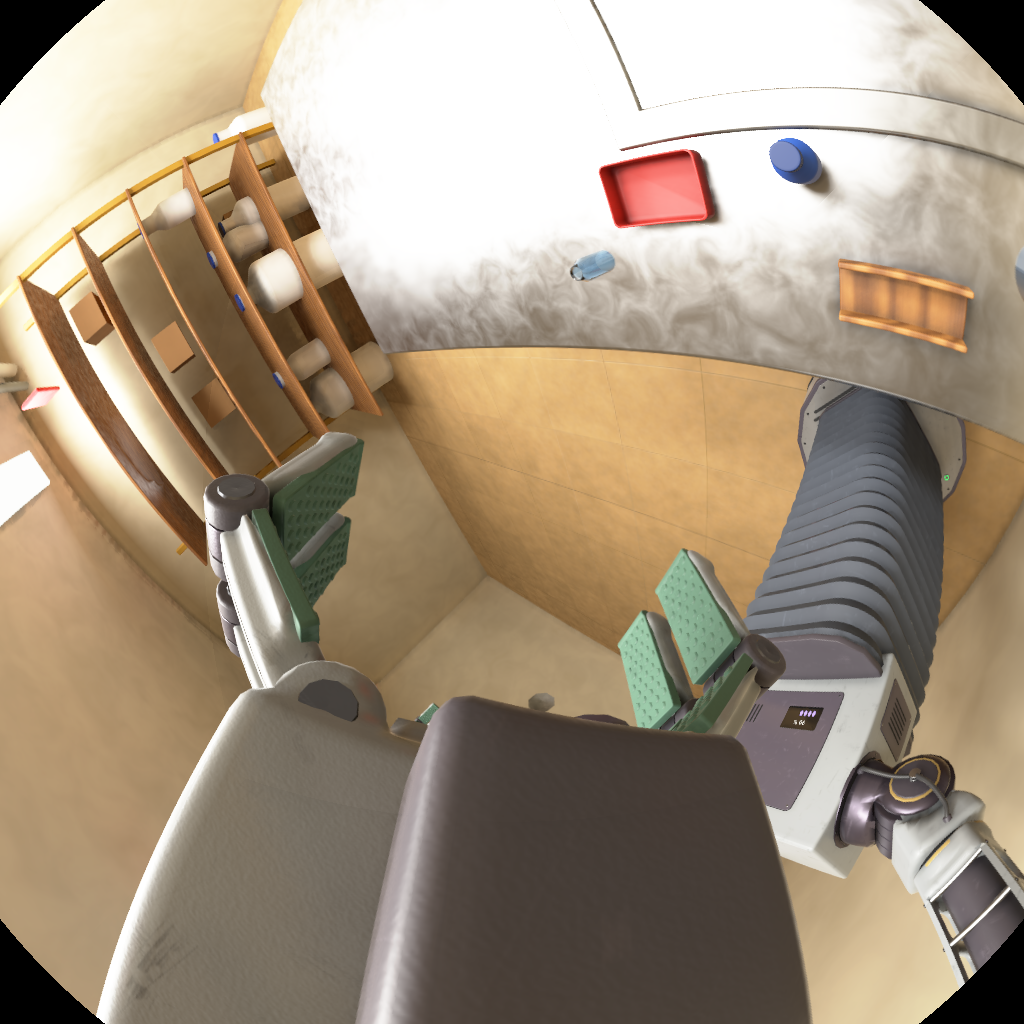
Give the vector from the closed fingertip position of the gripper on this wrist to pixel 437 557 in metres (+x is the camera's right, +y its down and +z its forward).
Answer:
(-1.003, 0.598, 5.096)

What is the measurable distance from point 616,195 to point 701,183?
0.129m

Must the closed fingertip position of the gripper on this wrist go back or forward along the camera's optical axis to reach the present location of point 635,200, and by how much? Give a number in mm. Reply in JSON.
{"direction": "forward", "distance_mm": 245}

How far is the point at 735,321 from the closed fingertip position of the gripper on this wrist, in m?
0.483

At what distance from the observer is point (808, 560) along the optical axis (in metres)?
0.554

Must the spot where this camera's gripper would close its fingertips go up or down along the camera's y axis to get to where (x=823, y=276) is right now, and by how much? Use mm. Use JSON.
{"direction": "up", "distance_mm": 279}

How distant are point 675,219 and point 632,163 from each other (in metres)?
0.096

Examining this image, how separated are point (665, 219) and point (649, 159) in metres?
0.083

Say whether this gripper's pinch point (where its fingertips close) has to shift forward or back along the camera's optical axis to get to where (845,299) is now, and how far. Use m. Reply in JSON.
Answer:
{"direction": "forward", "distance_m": 0.144}

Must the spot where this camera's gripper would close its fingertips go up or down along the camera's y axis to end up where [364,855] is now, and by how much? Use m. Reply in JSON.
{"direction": "down", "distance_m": 0.019}

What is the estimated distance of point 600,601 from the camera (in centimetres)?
366.9

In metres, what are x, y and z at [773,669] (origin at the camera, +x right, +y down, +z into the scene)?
(0.068, 0.041, 0.081)

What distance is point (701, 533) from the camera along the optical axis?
204.4cm

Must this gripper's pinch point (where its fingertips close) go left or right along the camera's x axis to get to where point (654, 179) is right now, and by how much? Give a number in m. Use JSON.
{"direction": "right", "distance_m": 0.177}

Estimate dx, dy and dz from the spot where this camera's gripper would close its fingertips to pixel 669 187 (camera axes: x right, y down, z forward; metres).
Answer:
(0.193, -0.410, 0.202)

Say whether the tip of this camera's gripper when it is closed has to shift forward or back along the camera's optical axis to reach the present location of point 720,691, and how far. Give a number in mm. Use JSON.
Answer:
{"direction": "back", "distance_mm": 65}

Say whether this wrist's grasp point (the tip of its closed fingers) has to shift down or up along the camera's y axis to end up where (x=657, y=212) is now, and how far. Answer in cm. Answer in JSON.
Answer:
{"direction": "up", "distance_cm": 39.5}

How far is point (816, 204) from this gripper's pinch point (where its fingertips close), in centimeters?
47.9

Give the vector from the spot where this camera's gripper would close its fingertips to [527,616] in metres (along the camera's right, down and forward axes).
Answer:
(0.211, 1.397, 5.068)

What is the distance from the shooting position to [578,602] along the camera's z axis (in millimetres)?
4095
